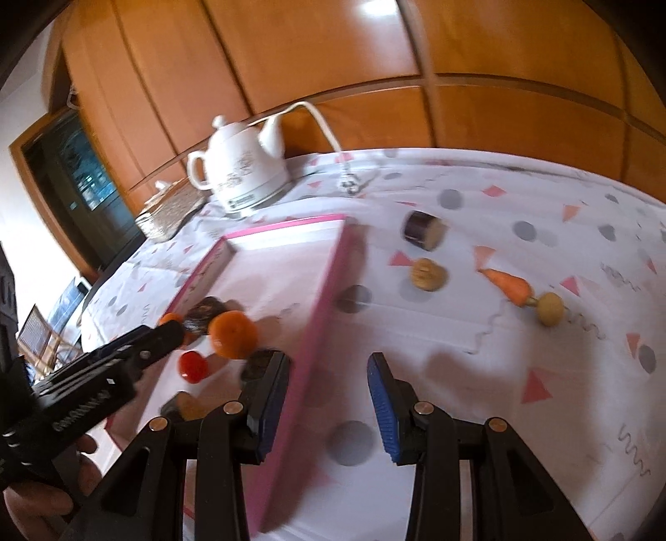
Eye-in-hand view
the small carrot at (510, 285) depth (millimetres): 172
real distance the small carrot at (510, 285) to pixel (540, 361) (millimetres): 69
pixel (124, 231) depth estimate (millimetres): 3117
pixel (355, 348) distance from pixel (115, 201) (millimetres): 4619
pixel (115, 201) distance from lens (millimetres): 2888
